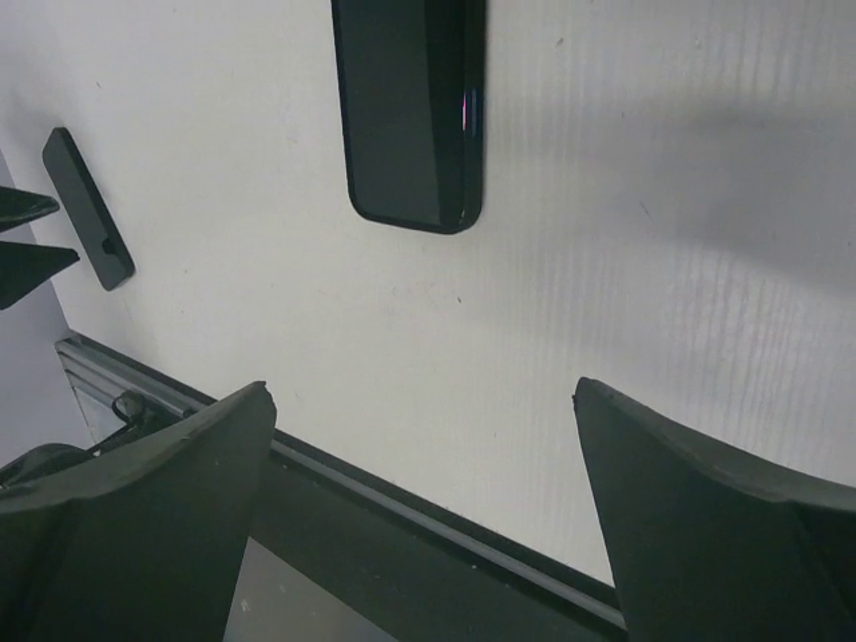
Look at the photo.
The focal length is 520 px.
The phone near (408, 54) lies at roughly 21.7 centimetres from the camera.
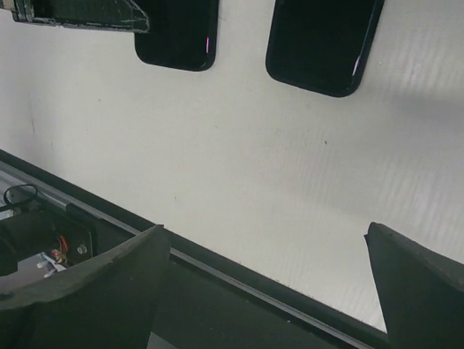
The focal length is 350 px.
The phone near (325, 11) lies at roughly 23.4 centimetres from the camera.
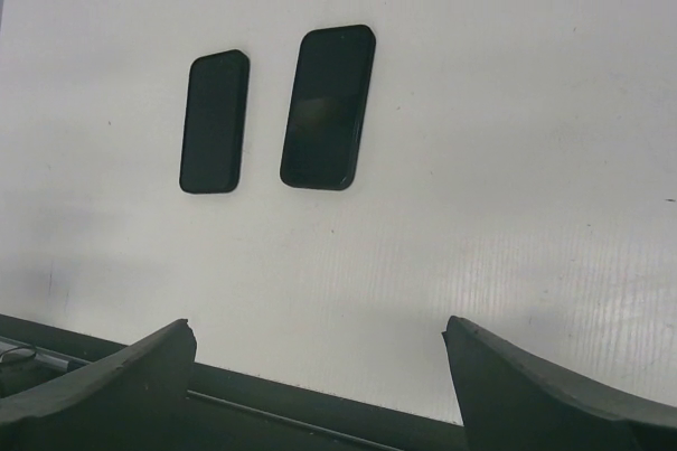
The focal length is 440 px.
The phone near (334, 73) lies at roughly 39.6 centimetres from the camera.
